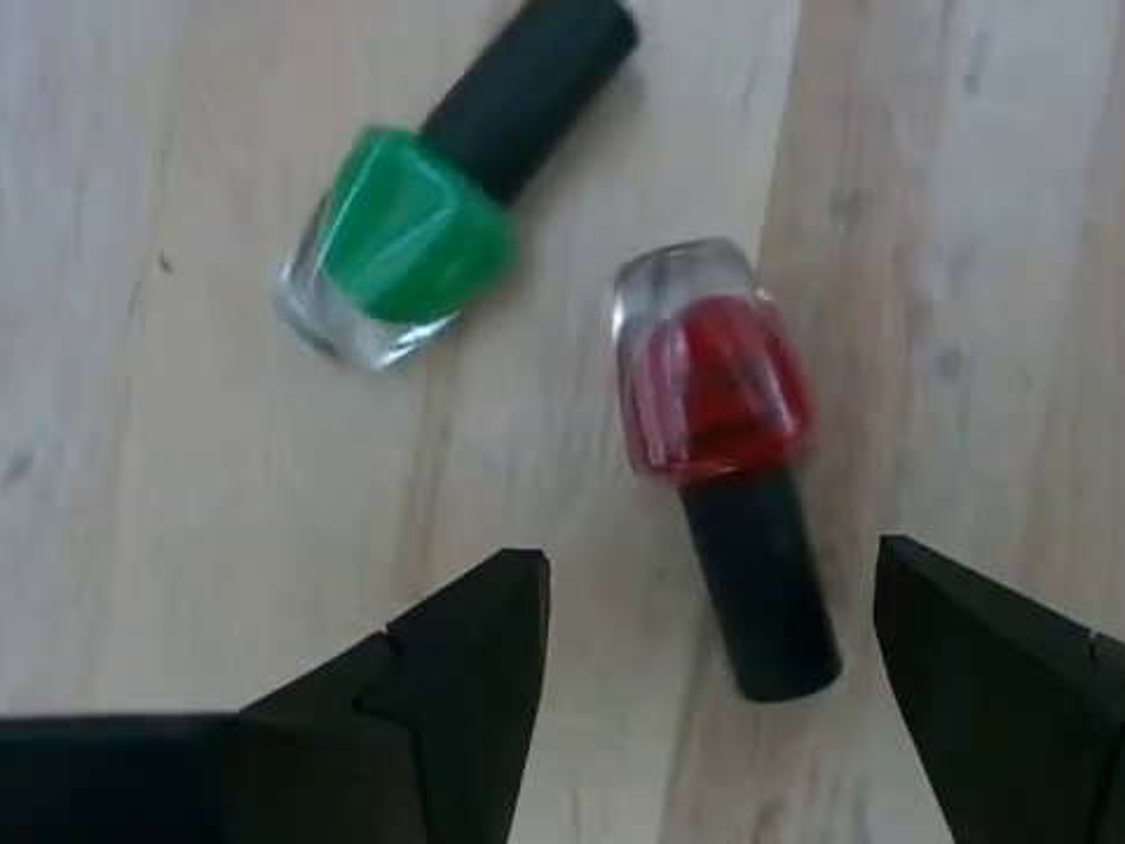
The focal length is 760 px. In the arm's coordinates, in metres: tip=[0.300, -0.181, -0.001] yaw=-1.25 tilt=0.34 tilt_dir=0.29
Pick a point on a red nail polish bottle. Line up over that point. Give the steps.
Red nail polish bottle: at (725, 458)
Where the gripper would land: (709, 562)
Error right in the image ≈ 0.001 m
Error up in the image ≈ 0.015 m
Image right, in the arm's axes = (cos(yaw), sin(yaw)) = (cos(-1.25), sin(-1.25)) = (0.315, -0.949)
Image up, in the arm's axes = (-sin(yaw), cos(yaw)) = (0.949, 0.315)
Move = error right · image right + error up · image up = 0.001 · (0.315, -0.949) + 0.015 · (0.949, 0.315) = (0.015, 0.004) m
Goal = tip + move = (0.300, -0.181) + (0.015, 0.004) = (0.315, -0.177) m
Distance to move = √(0.015² + 0.004²) = 0.016 m
Lined up to begin with (within 0.02 m)? 0.016 < 0.02, so yes
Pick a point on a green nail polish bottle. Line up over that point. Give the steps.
Green nail polish bottle: at (427, 193)
Where the gripper would land: (709, 562)
Error right in the image ≈ -0.038 m
Error up in the image ≈ 0.051 m
Image right, in the arm's axes = (cos(yaw), sin(yaw)) = (cos(-1.25), sin(-1.25)) = (0.315, -0.949)
Image up, in the arm's axes = (-sin(yaw), cos(yaw)) = (0.949, 0.315)
Move = error right · image right + error up · image up = -0.038 · (0.315, -0.949) + 0.051 · (0.949, 0.315) = (0.036, 0.052) m
Goal = tip + move = (0.300, -0.181) + (0.036, 0.052) = (0.336, -0.129) m
Distance to move = √(0.036² + 0.052²) = 0.063 m
Lined up to begin with (within 0.02 m)? 0.063 ≥ 0.02, so no
